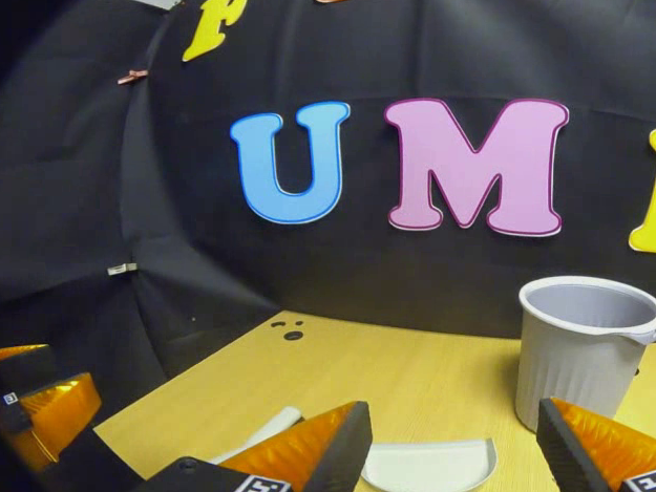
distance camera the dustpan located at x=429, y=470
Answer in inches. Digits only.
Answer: 13.7
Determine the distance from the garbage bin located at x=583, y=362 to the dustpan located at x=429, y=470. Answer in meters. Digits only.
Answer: 0.269
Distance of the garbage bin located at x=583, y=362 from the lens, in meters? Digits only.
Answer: 0.288
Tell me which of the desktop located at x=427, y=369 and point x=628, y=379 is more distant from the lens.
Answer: desktop located at x=427, y=369
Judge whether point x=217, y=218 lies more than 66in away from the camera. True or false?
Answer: False.
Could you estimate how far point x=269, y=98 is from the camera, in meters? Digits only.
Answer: 0.760
